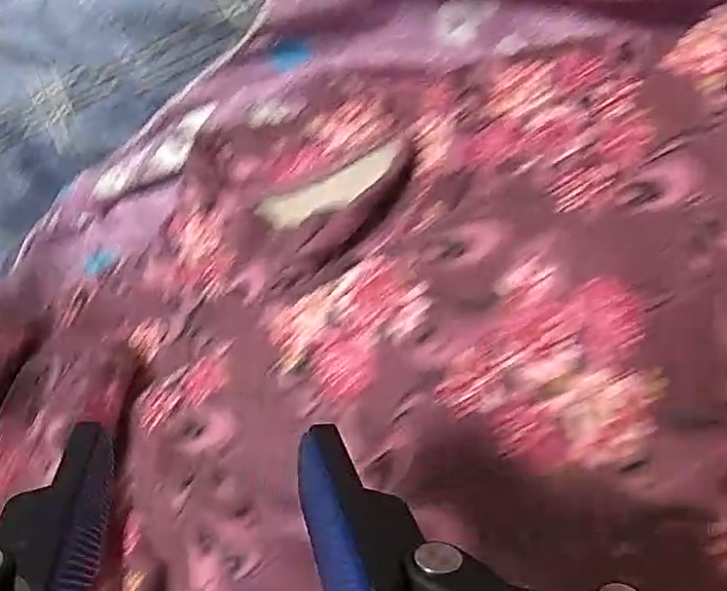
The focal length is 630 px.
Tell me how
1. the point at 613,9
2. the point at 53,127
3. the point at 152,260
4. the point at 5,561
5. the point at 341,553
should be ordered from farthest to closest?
the point at 53,127 > the point at 152,260 > the point at 613,9 > the point at 341,553 > the point at 5,561

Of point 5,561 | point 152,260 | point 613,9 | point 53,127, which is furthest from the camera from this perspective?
point 53,127

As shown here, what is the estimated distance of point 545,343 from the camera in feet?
0.532

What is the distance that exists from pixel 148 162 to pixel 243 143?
0.221 feet

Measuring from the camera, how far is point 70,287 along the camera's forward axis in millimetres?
339

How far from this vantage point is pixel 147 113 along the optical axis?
0.348 meters

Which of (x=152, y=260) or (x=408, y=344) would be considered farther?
(x=152, y=260)

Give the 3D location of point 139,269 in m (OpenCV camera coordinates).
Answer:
(-0.116, -0.013, 0.311)

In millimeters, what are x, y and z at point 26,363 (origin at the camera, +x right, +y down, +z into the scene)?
(-181, 39, 305)

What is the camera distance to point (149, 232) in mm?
325

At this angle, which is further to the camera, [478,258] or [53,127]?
[53,127]

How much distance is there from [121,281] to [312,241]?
13.4 centimetres

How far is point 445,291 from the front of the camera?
0.197 metres

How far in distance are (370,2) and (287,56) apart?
0.055 m

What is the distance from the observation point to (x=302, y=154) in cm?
28.5

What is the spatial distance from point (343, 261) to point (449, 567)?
0.163m

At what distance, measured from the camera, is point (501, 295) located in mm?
182

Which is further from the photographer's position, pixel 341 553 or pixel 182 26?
pixel 182 26

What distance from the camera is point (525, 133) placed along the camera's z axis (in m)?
0.211

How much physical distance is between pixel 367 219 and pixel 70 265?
0.214m

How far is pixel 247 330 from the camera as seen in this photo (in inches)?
9.39

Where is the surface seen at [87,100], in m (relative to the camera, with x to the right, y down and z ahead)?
(-0.167, -0.123, 0.350)
